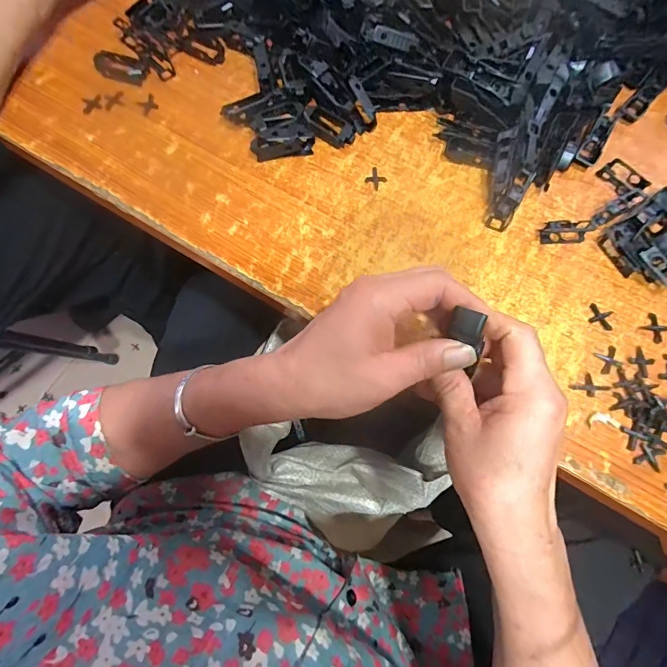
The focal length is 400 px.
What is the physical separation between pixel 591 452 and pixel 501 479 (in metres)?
0.120

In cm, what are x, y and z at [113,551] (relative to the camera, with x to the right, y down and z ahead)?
(-12.1, 12.0, 21.9)

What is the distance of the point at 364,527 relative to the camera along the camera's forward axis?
695 millimetres

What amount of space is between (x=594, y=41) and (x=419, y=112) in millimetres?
174

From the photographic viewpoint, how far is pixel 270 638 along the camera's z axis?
0.818 ft

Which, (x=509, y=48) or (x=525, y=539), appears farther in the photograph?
(x=509, y=48)

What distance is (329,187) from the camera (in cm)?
35.9

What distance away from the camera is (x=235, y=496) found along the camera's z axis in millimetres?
445

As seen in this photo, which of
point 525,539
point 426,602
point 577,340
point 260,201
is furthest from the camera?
point 426,602

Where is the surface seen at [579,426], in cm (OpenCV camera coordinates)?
(18.2, 6.9, 29.3)

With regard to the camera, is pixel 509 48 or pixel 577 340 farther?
pixel 509 48

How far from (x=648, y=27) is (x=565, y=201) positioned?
0.627ft

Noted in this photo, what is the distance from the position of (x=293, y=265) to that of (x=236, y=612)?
0.250m

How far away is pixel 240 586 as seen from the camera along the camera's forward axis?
0.275 meters

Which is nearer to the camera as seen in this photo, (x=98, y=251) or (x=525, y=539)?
(x=525, y=539)

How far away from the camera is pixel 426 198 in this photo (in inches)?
13.94

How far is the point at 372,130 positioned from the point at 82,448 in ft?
1.163

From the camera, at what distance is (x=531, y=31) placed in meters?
0.360

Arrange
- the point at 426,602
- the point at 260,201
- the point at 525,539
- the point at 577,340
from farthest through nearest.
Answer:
the point at 426,602, the point at 260,201, the point at 577,340, the point at 525,539

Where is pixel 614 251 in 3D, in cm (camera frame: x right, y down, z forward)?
(23.7, -6.9, 33.5)

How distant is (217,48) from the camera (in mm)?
404

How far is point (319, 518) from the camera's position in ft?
2.232

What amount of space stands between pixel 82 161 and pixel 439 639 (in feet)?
1.827
